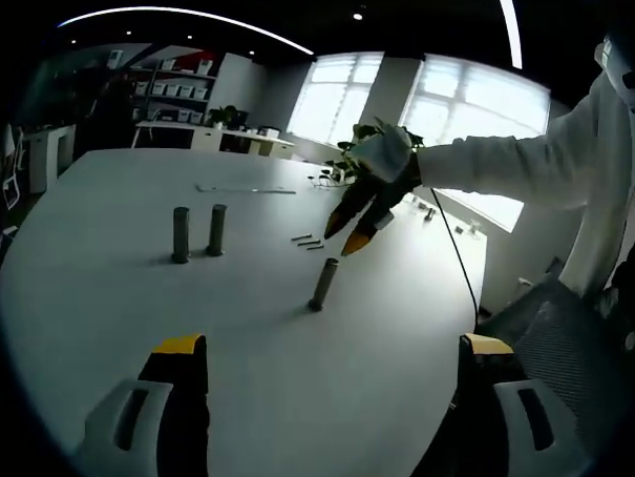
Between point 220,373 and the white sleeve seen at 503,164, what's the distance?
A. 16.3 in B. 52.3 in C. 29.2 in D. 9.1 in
A. 16.3 in
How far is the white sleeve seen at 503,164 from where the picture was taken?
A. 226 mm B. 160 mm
A. 226 mm
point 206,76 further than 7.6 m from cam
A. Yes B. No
B. No
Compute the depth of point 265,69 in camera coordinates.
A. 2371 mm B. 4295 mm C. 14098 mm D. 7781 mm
B. 4295 mm
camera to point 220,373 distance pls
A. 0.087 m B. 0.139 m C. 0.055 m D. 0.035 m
B. 0.139 m
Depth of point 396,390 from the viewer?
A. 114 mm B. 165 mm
B. 165 mm
